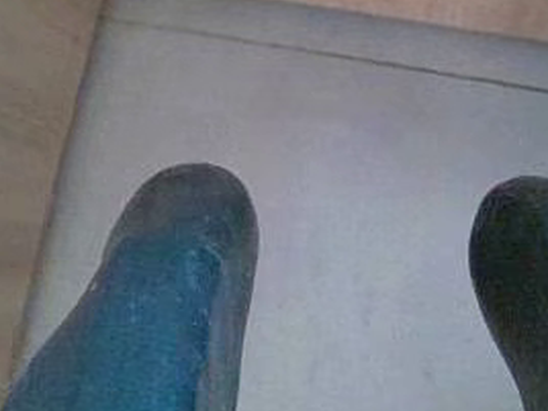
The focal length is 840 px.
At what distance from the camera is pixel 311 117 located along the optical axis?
72.0cm

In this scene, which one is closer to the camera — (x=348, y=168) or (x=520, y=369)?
(x=520, y=369)

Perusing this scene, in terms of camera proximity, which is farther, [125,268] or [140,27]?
[140,27]

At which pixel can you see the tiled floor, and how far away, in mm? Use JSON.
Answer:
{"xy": [369, 162], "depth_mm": 708}

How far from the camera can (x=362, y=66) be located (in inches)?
28.06

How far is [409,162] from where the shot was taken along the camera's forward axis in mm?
701

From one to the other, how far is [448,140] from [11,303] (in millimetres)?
397

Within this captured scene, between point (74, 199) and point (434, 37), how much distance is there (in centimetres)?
35.4

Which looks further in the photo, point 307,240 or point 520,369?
point 307,240

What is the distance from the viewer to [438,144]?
27.42 inches

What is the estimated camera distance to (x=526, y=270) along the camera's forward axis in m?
0.086

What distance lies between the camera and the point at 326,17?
0.722 meters

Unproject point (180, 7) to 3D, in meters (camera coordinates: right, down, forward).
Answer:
(-0.085, -0.183, 0.749)

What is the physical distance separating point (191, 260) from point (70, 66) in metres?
0.670

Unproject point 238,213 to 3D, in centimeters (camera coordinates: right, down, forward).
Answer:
(-0.4, 0.1, 8.7)

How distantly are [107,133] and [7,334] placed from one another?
0.194 meters

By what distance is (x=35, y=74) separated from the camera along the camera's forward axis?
656mm

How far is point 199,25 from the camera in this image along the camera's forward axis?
0.745m
